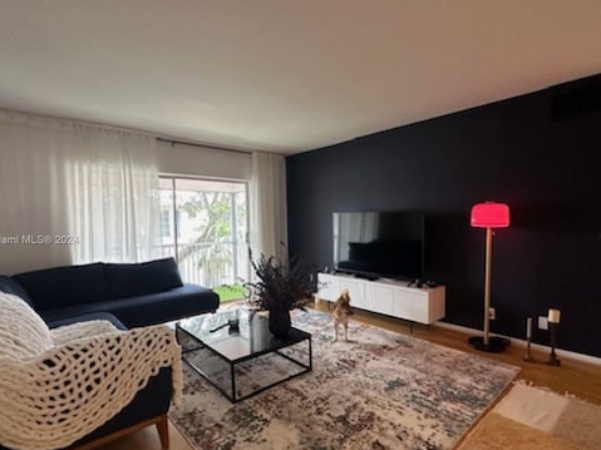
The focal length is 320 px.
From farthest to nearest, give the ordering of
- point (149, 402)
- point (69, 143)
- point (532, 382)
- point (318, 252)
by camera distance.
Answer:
point (318, 252), point (69, 143), point (532, 382), point (149, 402)

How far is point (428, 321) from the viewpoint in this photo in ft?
10.8

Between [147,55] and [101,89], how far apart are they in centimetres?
91

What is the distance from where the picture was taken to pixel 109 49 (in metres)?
2.27

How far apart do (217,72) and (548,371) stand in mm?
3615

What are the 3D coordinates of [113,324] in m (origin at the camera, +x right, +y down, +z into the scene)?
(-1.60, 0.87, 2.81)

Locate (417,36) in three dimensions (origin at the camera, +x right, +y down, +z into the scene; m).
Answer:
(0.76, -1.20, 2.06)

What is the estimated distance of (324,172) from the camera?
5.14 m

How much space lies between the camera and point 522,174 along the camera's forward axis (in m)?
3.00

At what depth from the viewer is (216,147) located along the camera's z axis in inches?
202

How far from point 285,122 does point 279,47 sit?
1662mm

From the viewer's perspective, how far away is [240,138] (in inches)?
184

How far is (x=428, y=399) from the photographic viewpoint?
216 cm

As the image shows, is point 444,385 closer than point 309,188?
Yes

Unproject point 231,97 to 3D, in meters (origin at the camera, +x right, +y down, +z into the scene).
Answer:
(-0.63, -1.19, 3.09)

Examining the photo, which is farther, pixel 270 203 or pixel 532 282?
pixel 270 203

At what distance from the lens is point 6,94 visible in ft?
10.3

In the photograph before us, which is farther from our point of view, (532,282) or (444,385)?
(532,282)

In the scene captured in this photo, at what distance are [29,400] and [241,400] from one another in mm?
1220

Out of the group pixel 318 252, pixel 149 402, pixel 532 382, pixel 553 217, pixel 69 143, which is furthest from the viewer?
pixel 318 252

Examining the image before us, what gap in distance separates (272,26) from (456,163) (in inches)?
98.0

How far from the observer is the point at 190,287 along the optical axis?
4067 millimetres

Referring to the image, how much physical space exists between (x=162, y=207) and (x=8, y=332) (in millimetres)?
3274
